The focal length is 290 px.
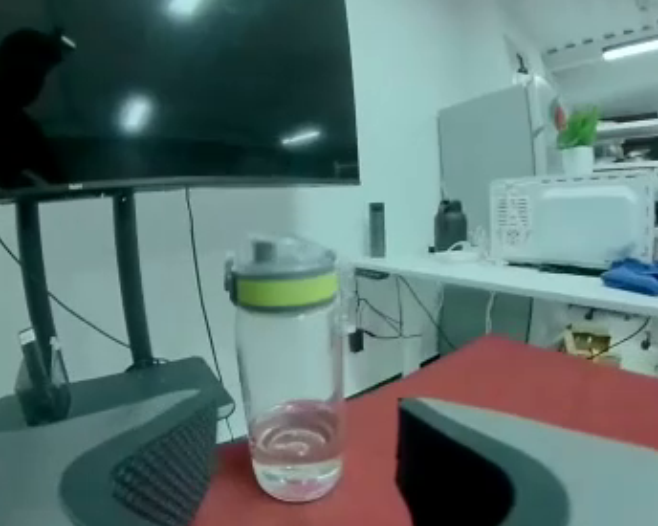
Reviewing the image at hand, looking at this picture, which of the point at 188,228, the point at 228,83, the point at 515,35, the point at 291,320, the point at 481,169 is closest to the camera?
the point at 291,320

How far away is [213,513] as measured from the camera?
0.516 ft

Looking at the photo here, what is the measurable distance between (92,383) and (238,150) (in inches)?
22.91

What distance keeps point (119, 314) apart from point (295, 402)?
2.956 ft

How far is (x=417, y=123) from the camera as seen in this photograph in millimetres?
1376

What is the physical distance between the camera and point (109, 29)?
13.46 inches

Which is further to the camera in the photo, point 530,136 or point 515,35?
point 515,35

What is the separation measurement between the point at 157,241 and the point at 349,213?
73.9cm

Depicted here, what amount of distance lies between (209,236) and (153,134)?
1.581ft

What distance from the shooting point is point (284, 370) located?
15.3 centimetres

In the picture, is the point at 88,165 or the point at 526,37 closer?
the point at 88,165

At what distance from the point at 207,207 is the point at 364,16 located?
119.4cm

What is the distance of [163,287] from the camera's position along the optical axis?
32.81 inches

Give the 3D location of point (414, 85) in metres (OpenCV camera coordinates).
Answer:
(0.455, -0.925, 1.343)

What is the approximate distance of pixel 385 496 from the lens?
0.572 feet

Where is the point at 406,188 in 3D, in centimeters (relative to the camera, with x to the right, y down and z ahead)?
(38.0, -36.3, 136.9)

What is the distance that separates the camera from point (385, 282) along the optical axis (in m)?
1.300

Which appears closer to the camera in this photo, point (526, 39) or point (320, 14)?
point (320, 14)

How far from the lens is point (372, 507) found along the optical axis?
0.543 ft

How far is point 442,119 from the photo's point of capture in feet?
4.644

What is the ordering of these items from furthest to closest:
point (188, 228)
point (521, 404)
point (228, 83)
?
point (188, 228)
point (228, 83)
point (521, 404)

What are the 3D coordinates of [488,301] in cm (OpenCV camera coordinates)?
(76.9, 18.5, 130.1)

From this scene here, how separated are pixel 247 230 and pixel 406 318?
89.5 cm
